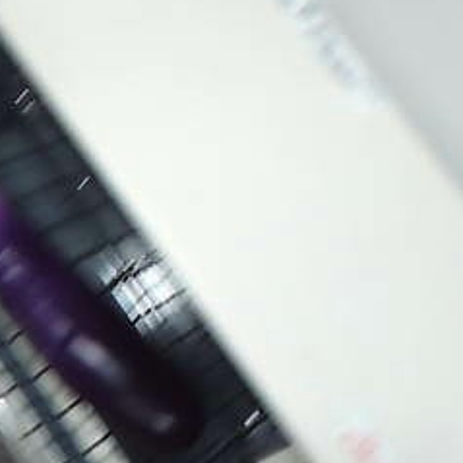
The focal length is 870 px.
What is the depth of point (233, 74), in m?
0.435
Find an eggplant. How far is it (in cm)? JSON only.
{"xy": [88, 341], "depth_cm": 42.5}
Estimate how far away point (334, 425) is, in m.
0.361
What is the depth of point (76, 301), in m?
0.429
